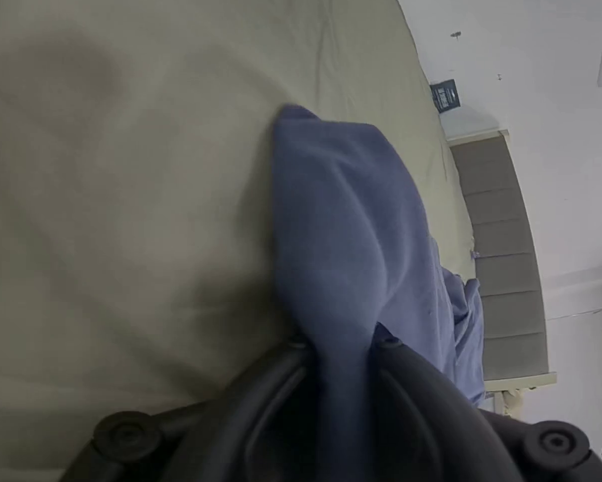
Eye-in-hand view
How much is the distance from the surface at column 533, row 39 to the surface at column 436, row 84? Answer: Somewhere around 49.4 cm.
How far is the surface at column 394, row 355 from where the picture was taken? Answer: 8.2 cm, roughly.
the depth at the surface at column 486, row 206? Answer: About 103.8 cm.
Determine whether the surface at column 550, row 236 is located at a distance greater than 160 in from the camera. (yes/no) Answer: no
